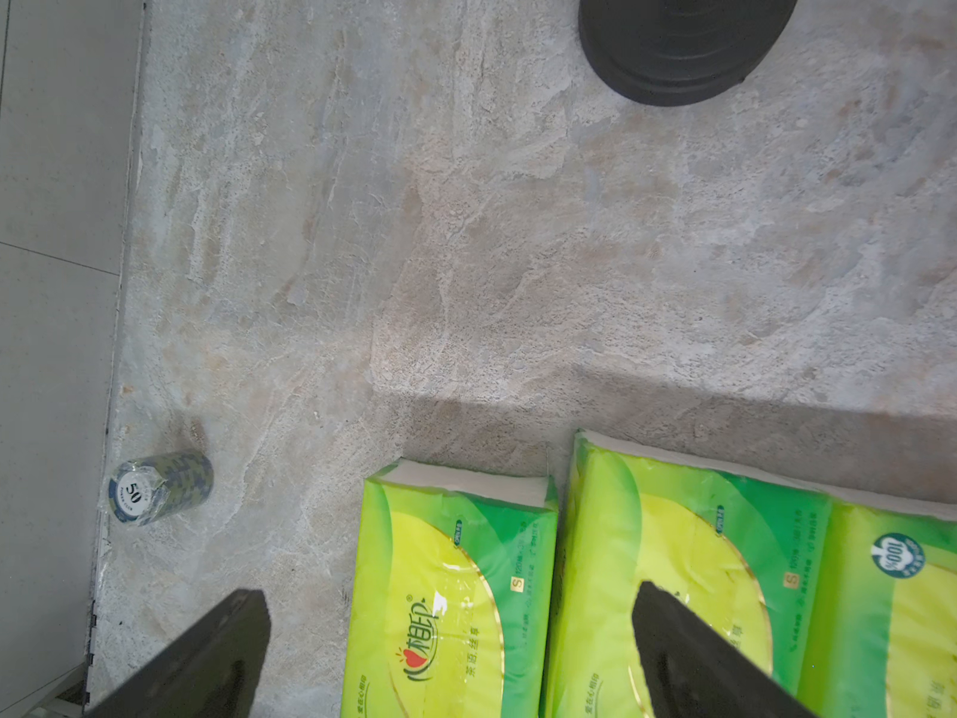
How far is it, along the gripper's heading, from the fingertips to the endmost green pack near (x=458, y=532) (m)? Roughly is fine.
0.07
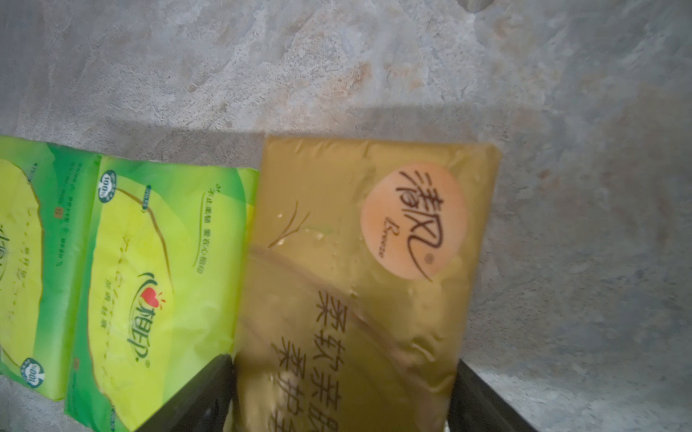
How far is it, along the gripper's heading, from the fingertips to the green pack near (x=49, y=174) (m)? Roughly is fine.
0.07
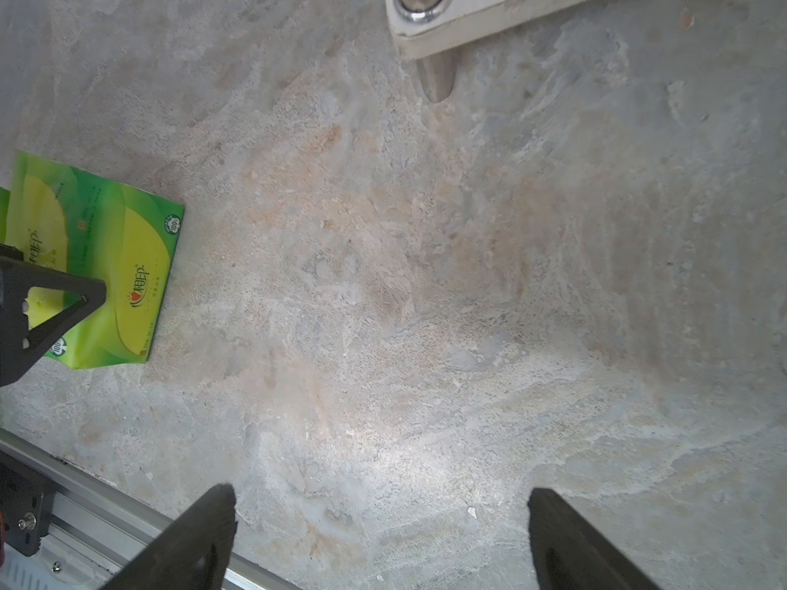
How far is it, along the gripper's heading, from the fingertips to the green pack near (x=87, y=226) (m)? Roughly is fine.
0.18
